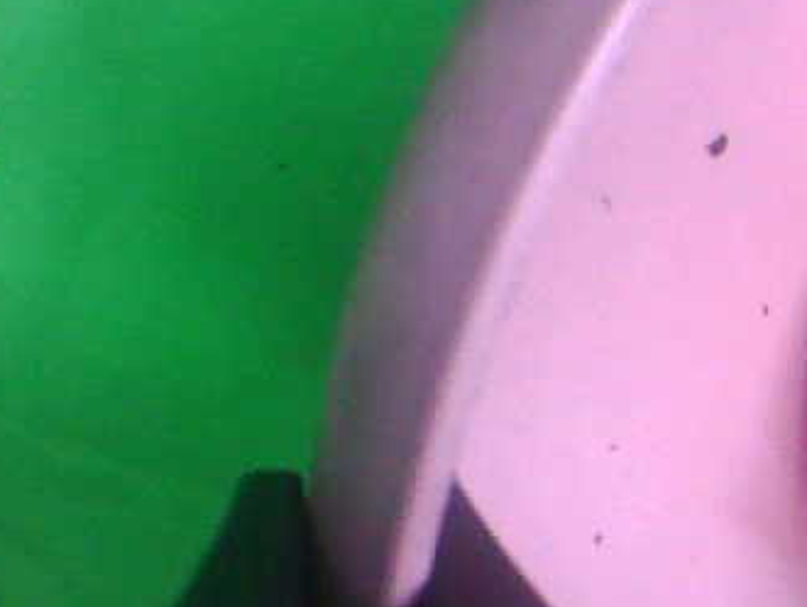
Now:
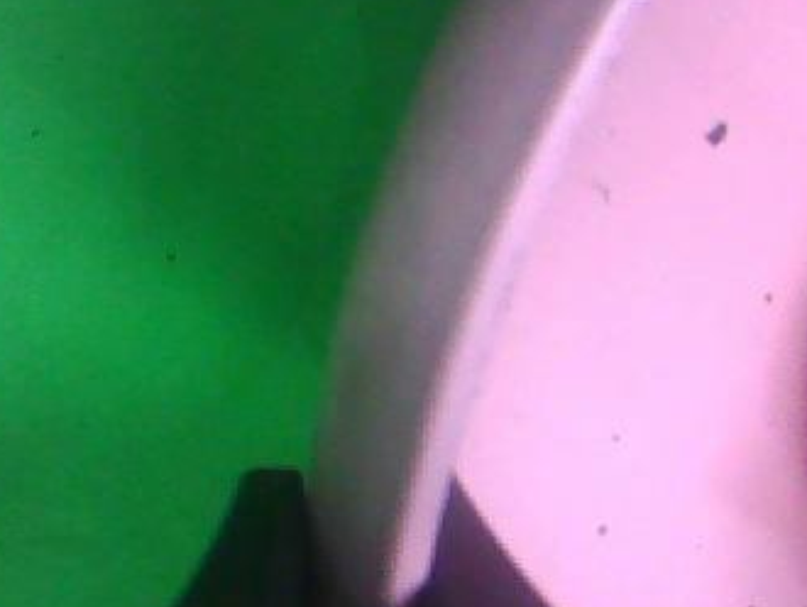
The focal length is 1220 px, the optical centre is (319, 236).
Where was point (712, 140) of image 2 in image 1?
moved
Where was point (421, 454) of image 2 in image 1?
moved
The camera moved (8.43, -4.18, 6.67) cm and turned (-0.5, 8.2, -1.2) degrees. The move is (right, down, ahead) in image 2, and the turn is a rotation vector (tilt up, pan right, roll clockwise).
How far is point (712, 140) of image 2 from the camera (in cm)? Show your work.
In image 1: it moved, so can't triangulate
Estimated depth: about 13.0 cm
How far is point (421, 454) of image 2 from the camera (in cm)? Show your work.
In image 1: it moved, so can't triangulate
Estimated depth: about 8.5 cm
